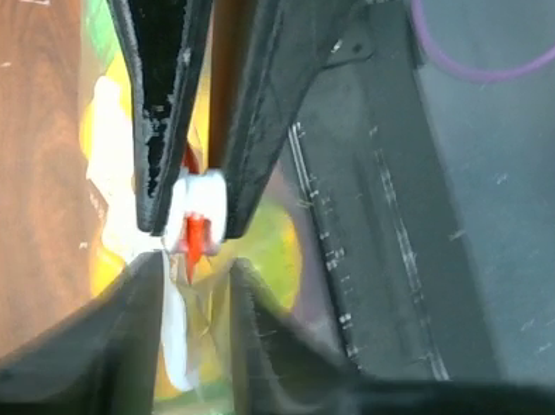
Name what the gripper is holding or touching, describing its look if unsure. A small white and orange-red piece
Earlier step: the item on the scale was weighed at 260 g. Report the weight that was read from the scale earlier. The scale read 260 g.
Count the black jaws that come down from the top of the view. There are two black jaws coming down from the top.
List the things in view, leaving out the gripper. In view are a small white and orange-red piece, a shiny yellow, green and white item, a brown wood-like surface, a dark grey item with lined edges and a purple cord.
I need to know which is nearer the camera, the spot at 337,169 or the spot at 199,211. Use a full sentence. Between the spot at 337,169 and the spot at 199,211, the one that comes first in depth is the spot at 199,211.
